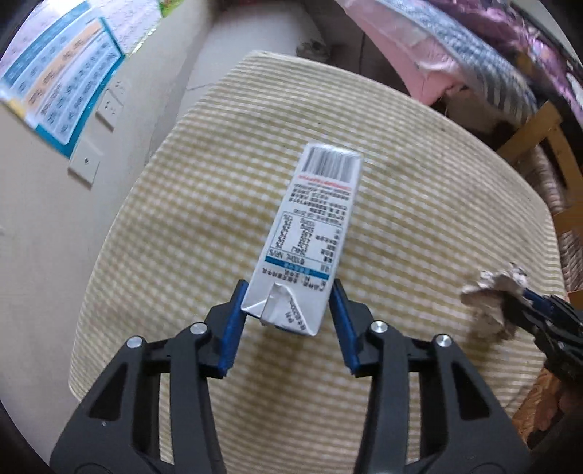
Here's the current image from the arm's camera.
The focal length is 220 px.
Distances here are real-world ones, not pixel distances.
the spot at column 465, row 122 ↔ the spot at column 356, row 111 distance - 12.0 inches
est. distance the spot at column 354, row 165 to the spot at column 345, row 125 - 4.4 inches
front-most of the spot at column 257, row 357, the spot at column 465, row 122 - The spot at column 257, row 357
